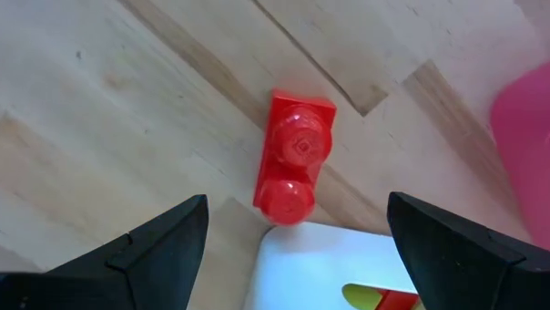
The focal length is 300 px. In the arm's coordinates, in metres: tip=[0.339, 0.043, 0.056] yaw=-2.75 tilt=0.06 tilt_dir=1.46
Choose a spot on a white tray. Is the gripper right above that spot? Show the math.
White tray: at (351, 280)
Where the gripper would land: (301, 170)
Error right in the image ≈ 0.025 m
Error up in the image ≈ -0.052 m
Image right, in the arm's axes = (cos(yaw), sin(yaw)) = (cos(-2.75), sin(-2.75)) = (-0.924, -0.382)
Image up, in the arm's axes = (-sin(yaw), cos(yaw)) = (0.382, -0.924)
Move = error right · image right + error up · image up = 0.025 · (-0.924, -0.382) + (-0.052) · (0.382, -0.924) = (-0.043, 0.038) m
New position = tip + move = (0.339, 0.043) + (-0.043, 0.038) = (0.296, 0.081) m
Distance to move = √((-0.043)² + 0.038²) = 0.057 m
Lined up (within 0.02 m)? 0.057 ≥ 0.02, so no
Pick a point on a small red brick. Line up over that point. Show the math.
Small red brick: at (296, 156)
Where the gripper would land: (301, 170)
Error right in the image ≈ -0.003 m
Error up in the image ≈ 0.008 m
Image right, in the arm's axes = (cos(yaw), sin(yaw)) = (cos(-2.75), sin(-2.75)) = (-0.924, -0.382)
Image up, in the arm's axes = (-sin(yaw), cos(yaw)) = (0.382, -0.924)
Move = error right · image right + error up · image up = -0.003 · (-0.924, -0.382) + 0.008 · (0.382, -0.924) = (0.006, -0.006) m
New position = tip + move = (0.339, 0.043) + (0.006, -0.006) = (0.345, 0.037) m
Distance to move = √(0.006² + (-0.006)²) = 0.008 m
Already lined up (within 0.02 m)? 0.008 < 0.02, so yes
